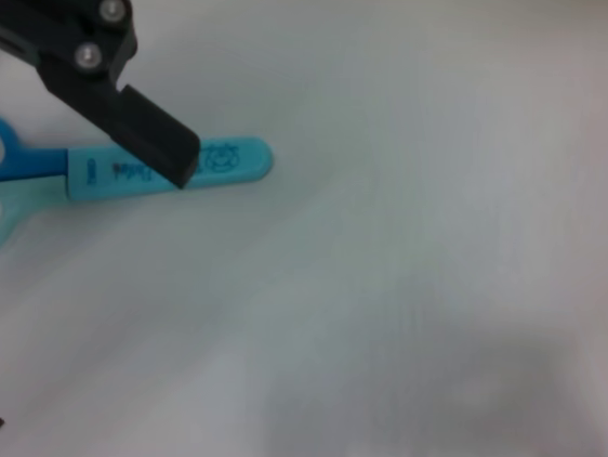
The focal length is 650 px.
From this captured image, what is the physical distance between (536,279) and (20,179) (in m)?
0.171

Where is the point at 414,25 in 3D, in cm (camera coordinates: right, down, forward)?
(3.7, -6.8, 21.8)

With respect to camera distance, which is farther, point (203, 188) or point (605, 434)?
point (203, 188)

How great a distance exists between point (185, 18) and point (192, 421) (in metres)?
0.136

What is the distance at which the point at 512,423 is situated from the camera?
195 millimetres

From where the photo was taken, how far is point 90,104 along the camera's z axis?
141 mm

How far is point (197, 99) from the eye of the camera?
22.5cm

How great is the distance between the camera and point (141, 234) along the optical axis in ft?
0.720

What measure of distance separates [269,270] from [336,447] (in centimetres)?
5.8

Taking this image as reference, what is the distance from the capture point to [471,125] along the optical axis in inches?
8.28

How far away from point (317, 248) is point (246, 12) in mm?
87

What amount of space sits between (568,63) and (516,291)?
0.075 meters

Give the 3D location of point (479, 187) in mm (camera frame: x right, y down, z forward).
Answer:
(55, -13, 207)

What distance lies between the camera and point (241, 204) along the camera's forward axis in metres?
0.216

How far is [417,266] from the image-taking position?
205 millimetres

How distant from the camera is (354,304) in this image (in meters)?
0.206

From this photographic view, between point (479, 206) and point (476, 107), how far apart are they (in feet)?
0.106

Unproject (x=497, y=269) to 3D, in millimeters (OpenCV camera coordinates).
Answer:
(59, 12, 202)

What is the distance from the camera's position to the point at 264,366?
207 mm
